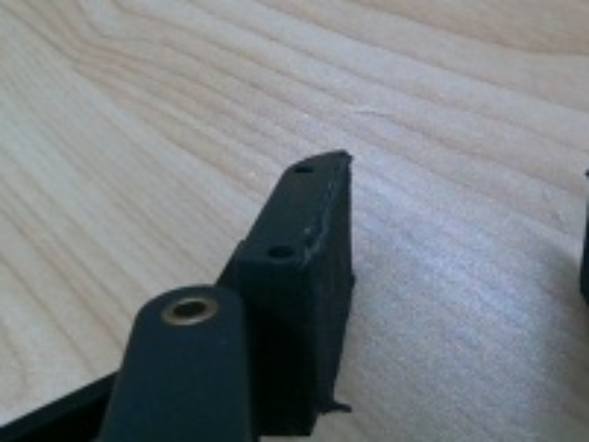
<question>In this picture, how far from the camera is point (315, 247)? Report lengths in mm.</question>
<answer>74 mm</answer>
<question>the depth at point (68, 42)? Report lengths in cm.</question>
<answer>15.1 cm</answer>
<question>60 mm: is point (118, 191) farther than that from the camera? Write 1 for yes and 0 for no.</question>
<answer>1</answer>
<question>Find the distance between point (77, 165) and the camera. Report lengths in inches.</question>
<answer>5.2 in</answer>
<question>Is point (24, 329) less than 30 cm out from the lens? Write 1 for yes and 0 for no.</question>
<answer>1</answer>
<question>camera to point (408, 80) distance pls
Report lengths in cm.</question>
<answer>13.1 cm</answer>
